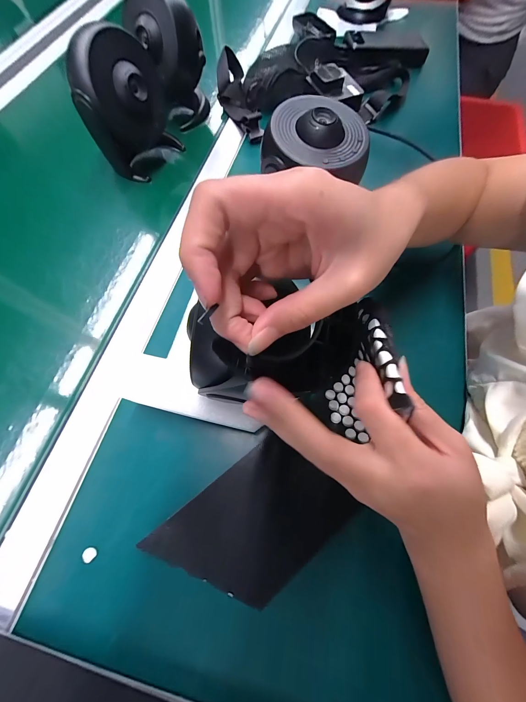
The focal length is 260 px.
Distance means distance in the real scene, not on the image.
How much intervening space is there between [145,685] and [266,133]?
0.480 metres

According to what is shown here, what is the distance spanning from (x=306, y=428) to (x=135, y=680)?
0.813 ft

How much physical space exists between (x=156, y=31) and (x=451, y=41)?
0.845 meters

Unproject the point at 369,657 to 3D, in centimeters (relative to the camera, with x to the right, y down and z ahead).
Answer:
(8.9, 25.8, 21.6)

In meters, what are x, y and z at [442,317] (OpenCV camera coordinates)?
(0.214, -0.040, 0.305)

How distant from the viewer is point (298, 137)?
0.255 m

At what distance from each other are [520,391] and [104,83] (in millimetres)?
540

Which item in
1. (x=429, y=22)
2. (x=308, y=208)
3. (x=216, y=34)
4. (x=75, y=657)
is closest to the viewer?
(x=308, y=208)

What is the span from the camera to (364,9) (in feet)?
1.868

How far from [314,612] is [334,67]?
0.725 meters

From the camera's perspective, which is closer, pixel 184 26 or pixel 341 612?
pixel 341 612

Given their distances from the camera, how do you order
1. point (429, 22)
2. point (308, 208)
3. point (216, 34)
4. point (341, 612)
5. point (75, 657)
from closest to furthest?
point (308, 208), point (75, 657), point (341, 612), point (429, 22), point (216, 34)

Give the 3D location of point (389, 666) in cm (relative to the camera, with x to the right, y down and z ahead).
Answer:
(10.5, 26.2, 21.3)

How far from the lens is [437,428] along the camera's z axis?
0.137 m

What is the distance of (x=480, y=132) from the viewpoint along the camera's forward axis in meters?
0.846

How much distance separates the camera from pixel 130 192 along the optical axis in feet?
1.418

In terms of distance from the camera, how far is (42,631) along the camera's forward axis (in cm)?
20.0

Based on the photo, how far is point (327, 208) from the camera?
0.096m

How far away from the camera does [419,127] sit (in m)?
0.815

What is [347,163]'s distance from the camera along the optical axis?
252mm

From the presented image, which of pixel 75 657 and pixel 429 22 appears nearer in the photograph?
pixel 75 657

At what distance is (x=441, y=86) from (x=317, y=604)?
1.242m

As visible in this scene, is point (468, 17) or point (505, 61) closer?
point (468, 17)
